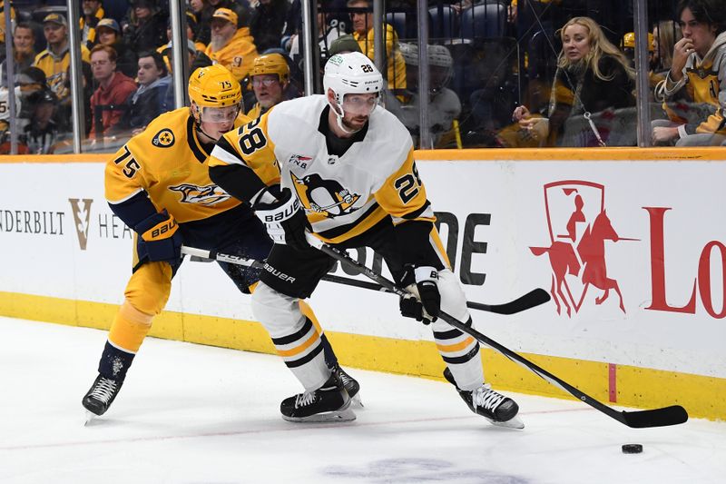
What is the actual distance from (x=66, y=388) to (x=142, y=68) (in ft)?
9.45

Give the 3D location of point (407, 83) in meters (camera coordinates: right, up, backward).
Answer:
(0.18, 0.64, -9.04)

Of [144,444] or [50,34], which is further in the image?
[50,34]

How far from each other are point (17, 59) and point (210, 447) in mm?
6347

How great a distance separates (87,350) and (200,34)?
1580mm

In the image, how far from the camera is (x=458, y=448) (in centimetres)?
646

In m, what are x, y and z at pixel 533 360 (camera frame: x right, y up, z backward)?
(0.60, -0.41, -7.83)

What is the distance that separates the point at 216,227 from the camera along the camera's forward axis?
26.2 ft

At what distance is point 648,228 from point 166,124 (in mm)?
1696

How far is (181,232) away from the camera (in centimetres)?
800

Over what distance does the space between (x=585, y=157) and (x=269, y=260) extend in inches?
45.9

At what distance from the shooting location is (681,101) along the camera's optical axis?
7187 mm

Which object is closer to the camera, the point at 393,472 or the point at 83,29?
the point at 393,472

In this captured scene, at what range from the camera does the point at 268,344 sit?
32.4ft

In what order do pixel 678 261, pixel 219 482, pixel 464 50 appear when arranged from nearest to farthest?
pixel 219 482
pixel 678 261
pixel 464 50

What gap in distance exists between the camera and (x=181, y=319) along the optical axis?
35.1 ft

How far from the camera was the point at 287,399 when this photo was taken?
289 inches

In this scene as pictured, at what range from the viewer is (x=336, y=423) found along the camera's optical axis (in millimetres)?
7223

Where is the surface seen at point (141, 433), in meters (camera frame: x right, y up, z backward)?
(-0.71, -0.61, -7.09)

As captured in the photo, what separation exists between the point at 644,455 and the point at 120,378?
2.09 metres

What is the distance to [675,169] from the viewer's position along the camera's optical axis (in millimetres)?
6984

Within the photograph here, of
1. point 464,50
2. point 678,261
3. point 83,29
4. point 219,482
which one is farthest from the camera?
point 83,29

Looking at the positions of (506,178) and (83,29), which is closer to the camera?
(506,178)
